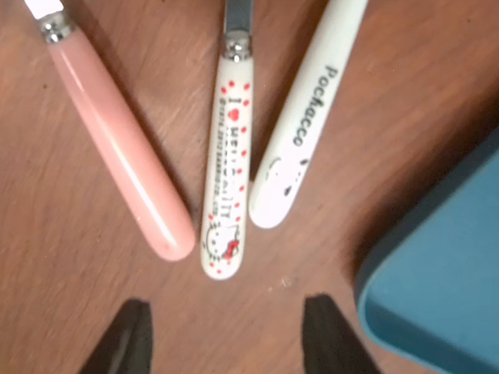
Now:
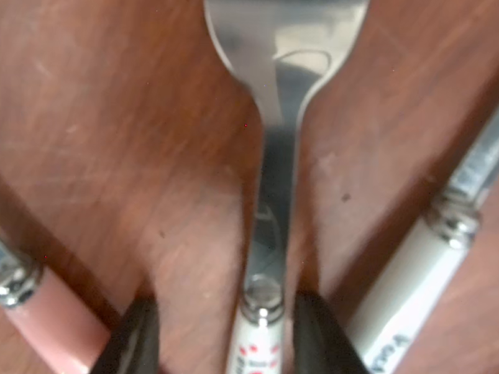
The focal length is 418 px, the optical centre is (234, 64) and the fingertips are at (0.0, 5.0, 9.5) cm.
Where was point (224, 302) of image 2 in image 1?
[208, 67]
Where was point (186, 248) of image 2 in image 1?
[180, 14]
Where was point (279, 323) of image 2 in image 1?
[249, 61]
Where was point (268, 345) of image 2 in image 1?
[242, 82]
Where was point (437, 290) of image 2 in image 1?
[356, 23]
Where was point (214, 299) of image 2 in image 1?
[200, 69]
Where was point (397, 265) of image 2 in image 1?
[329, 17]
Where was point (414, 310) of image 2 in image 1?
[341, 42]
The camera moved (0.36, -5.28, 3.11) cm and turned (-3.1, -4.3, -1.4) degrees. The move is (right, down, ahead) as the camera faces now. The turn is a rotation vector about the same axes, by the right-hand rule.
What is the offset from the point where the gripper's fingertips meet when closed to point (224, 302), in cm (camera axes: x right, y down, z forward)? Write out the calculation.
In image 1: (208, 67)
Lens distortion: small
With the camera's turn undone = (208, 67) rotated by (3.1, 4.3, 1.4) degrees = (240, 44)
Shift in y = 44 - 302 = -258 px
Pixels from centre = 44 - 64 = -20 px
Depth = (focal length * move down - pixels from centre * move ahead) / shift = (418 * (-5.28) - (-20) * 3.11) / (-258) = (-2207.04 - (-62.2)) / (-258) = -2144.84 / (-258) = 8.3 cm
Right of the camera: about -0.2 cm
Down from the camera: about 4.4 cm
From the fingertips = (right, down, depth) - fingertips = (-0.2, 4.4, 8.3) - (0.0, 5.0, 9.5) = (-0.2, -0.6, -1.2) cm
Would the fingertips close on that exact spot? maybe
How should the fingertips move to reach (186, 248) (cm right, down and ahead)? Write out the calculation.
In image 1: (180, 14)
Lens distortion: small
With the camera's turn undone = (180, 14) rotated by (3.1, 4.3, 1.4) degrees = (213, -10)
Shift in y = -10 - 248 = -258 px
Pixels from centre = -10 - 64 = -74 px
Depth = (focal length * move down - pixels from centre * move ahead) / shift = (418 * (-5.28) - (-74) * 3.11) / (-258) = (-2207.04 - (-230.14)) / (-258) = -1976.9 / (-258) = 7.7 cm
Right of the camera: about -0.9 cm
Down from the camera: about 3.1 cm
From the fingertips = (right, down, depth) - fingertips = (-0.9, 3.1, 7.7) - (0.0, 5.0, 9.5) = (-0.9, -1.9, -1.8) cm
Would the fingertips close on that exact spot? no
